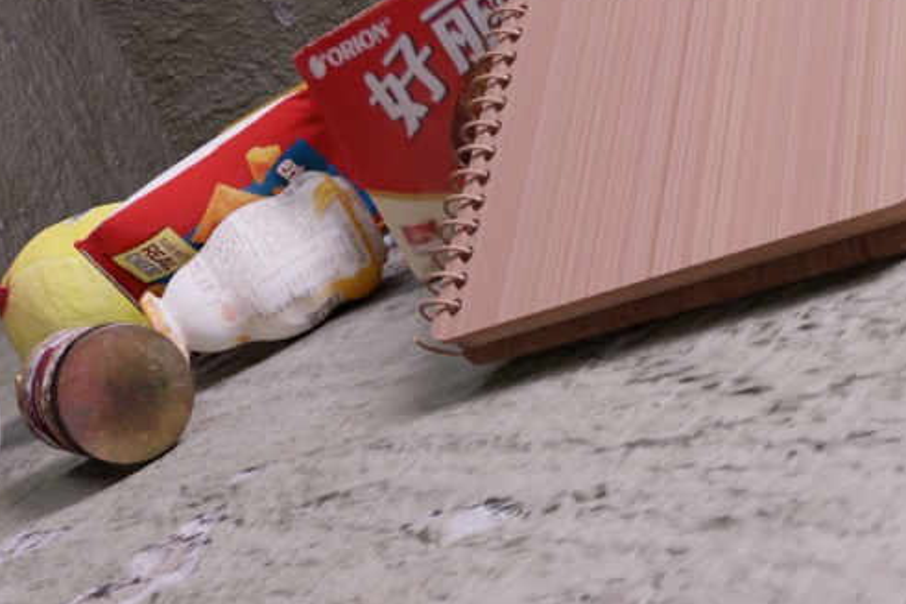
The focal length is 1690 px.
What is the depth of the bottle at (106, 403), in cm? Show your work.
Opposite edges: (16, 394), (195, 394)
Actual size ≈ 7.5 cm
Size in the image = 195 - 16 = 179 px
Depth = focal length · actual size / size in the image = 1690 · 7.5 / 179 = 70.8 cm
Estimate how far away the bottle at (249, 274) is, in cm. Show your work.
Opposite edges: (159, 332), (369, 212)
Actual size ≈ 10.8 cm
Size in the image = √((369 - 159)² + (332 - 212)²) = 242 px
Depth = focal length · actual size / size in the image = 1690 · 10.8 / 242 = 75.4 cm
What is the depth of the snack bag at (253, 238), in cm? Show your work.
Opposite edges: (83, 254), (323, 116)
Actual size ≈ 13.2 cm
Size in the image = √((323 - 83)² + (254 - 116)²) = 277 px
Depth = focal length · actual size / size in the image = 1690 · 13.2 / 277 = 80.5 cm
